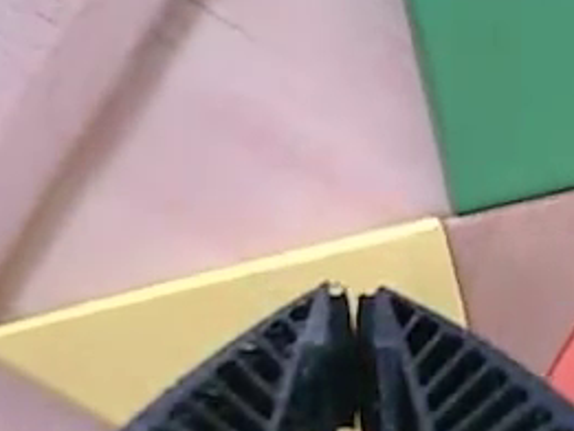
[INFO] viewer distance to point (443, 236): 14.4 cm
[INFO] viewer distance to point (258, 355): 11.7 cm
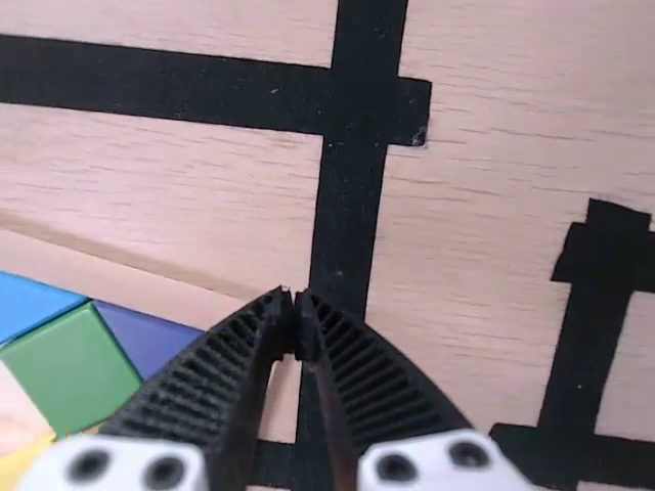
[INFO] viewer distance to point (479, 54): 12.6 cm
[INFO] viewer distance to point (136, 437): 8.0 cm
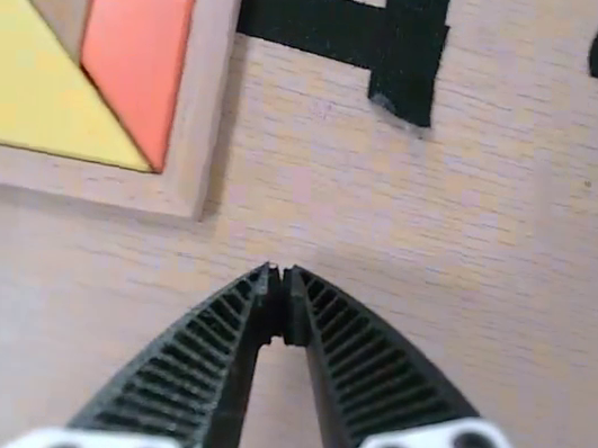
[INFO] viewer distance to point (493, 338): 14.2 cm
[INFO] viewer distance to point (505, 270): 14.3 cm
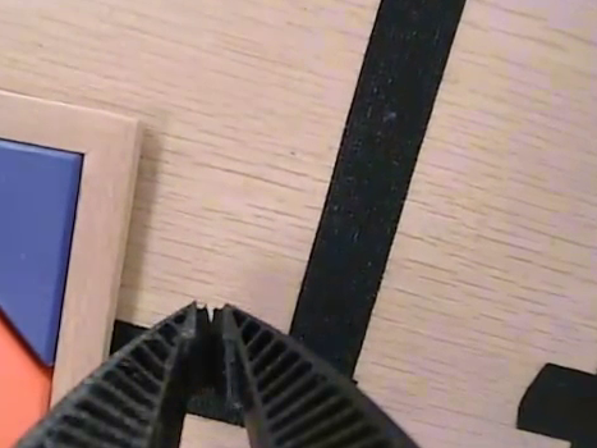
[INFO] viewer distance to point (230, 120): 13.4 cm
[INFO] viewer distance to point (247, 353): 11.2 cm
